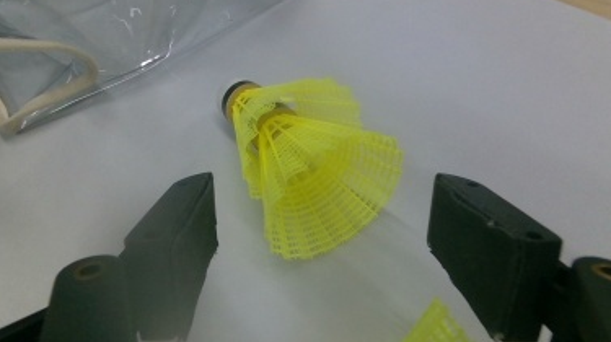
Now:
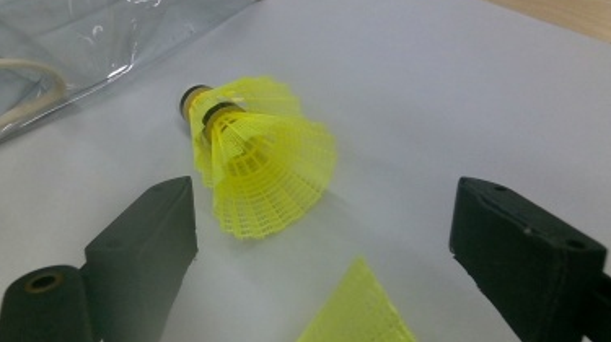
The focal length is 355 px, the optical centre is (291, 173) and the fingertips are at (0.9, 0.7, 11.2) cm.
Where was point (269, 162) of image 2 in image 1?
[319, 172]
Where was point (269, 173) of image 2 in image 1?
[319, 185]
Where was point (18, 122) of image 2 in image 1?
[48, 109]
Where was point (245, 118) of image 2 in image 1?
[301, 124]
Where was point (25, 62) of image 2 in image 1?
[59, 45]
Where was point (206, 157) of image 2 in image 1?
[255, 165]
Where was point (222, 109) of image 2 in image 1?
[272, 111]
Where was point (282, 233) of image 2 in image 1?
[331, 254]
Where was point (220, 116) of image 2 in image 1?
[270, 118]
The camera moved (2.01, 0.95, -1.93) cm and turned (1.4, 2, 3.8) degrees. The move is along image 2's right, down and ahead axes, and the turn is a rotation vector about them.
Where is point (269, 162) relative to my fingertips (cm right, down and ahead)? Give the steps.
Same point in image 1: (319, 172)
Lens distortion: small
Corrected for the turn = (319, 172) rotated by (-1.4, -2, -3.8) degrees = (307, 179)
Parallax in x = 307 - 269 = 38 px
Pixels from centre = 307 - 291 = 16 px
Depth = (focal length * move right - pixels from centre * move ahead) / parallax = (355 * 2.01 - 16 * (-1.93)) / 38 = (713.55 - (-30.88)) / 38 = 744.43 / 38 = 19.6 cm
Right of the camera = (x - centre x) * depth / focal length = (269 - 291) * 19.6 / 355 = -1.2 cm
Down from the camera = (y - centre y) * depth / focal length = (162 - 173) * 19.6 / 355 = -0.6 cm
Offset = (right, down, depth) - fingertips = (-1.2, -0.6, 19.6) - (0.9, 0.7, 11.2) = (-2.1, -1.3, 8.4) cm
Between the fingers? no
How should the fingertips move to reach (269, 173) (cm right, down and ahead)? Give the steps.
Same point in image 1: (319, 185)
Lens distortion: small
Corrected for the turn = (319, 185) rotated by (-1.4, -2, -3.8) degrees = (308, 192)
Parallax in x = 308 - 269 = 39 px
Pixels from centre = 308 - 291 = 17 px
Depth = (focal length * move right - pixels from centre * move ahead) / parallax = (355 * 2.01 - 17 * (-1.93)) / 39 = (713.55 - (-32.81)) / 39 = 746.36 / 39 = 19.1 cm
Right of the camera = (x - centre x) * depth / focal length = (269 - 291) * 19.1 / 355 = -1.2 cm
Down from the camera = (y - centre y) * depth / focal length = (173 - 173) * 19.1 / 355 = 0.0 cm
Offset = (right, down, depth) - fingertips = (-1.2, 0.0, 19.1) - (0.9, 0.7, 11.2) = (-2.1, -0.7, 7.9) cm
Between the fingers? no
